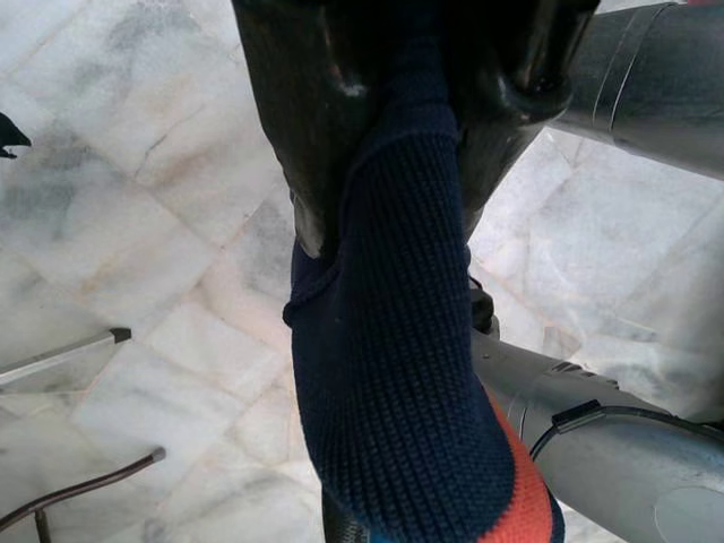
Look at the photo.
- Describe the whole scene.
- A dark gripper holds a piece of ribbed navy fabric with an orange section near its lower end. Grey robot arm parts with a black cable are on the right, and thin metal or brown bars show at the left. Below is a pale marble-like floor.
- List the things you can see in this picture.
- A dark gripper, a navy and orange knitted fabric item, grey robot arm parts, a black cable, thin bars at the left and a pale tiled floor.
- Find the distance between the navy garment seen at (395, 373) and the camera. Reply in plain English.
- The camera is 5.5 centimeters from the navy garment seen at (395, 373).
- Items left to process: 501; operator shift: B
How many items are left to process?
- 501 items
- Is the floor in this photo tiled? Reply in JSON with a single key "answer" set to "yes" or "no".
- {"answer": "yes"}
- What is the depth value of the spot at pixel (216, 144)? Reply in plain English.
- The camera is 79.0 centimeters from the spot at pixel (216, 144).
